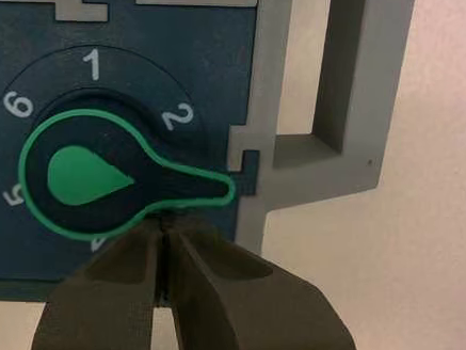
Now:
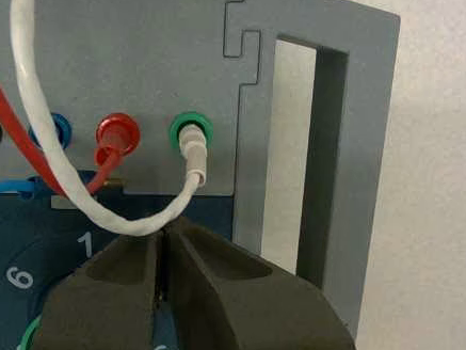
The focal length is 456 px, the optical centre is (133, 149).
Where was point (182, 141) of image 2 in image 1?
out of view
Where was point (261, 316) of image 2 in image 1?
on the gripper
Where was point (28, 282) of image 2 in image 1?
[27, 109]
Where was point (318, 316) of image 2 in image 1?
on the gripper
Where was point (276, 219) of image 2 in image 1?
[285, 103]
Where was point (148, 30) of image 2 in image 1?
out of view
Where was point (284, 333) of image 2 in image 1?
on the gripper
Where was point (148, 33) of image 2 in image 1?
out of view
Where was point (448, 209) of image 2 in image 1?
[462, 95]
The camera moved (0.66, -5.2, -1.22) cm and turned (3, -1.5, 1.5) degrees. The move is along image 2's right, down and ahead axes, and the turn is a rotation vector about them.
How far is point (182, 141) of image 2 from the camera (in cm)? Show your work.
In image 1: out of view, so can't triangulate
Depth ≈ 13.2 cm
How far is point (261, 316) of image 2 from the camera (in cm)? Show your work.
In image 1: it moves with the camera, so can't triangulate
Depth ≈ 6.5 cm
